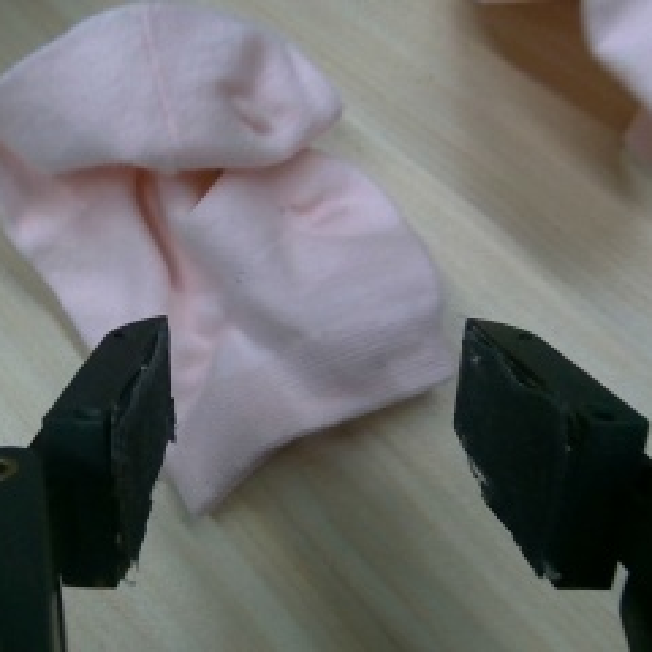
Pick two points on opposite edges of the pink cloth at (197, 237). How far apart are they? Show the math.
Actual size ≈ 7.5 cm
Endpoints: (68, 311), (333, 161)
Apparent size = √((333 − 68)² + (311 − 161)²) = 305 px
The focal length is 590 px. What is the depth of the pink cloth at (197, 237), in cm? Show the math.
Depth = focal length × actual size ÷ apparent size = 590 × 7.5 ÷ 305 = 14.5 cm
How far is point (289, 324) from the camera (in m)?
0.128
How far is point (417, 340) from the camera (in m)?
0.129
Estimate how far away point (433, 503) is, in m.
0.130
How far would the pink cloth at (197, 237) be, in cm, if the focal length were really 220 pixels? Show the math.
Depth = focal length × actual size ÷ apparent size = 220 × 7.5 ÷ 305 = 5.4 cm
